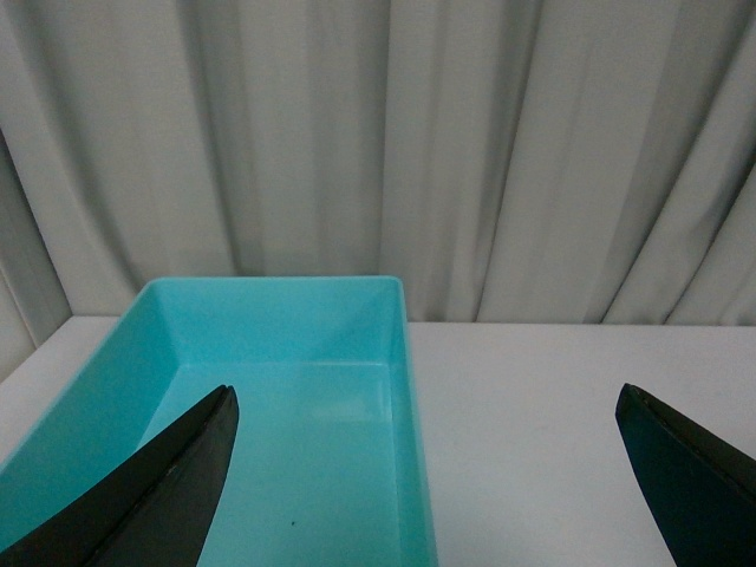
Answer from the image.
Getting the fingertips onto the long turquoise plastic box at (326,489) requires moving 48 mm left, 248 mm down and 162 mm forward.
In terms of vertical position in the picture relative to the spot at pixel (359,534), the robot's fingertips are further up.
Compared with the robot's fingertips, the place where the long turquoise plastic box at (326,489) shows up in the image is lower.
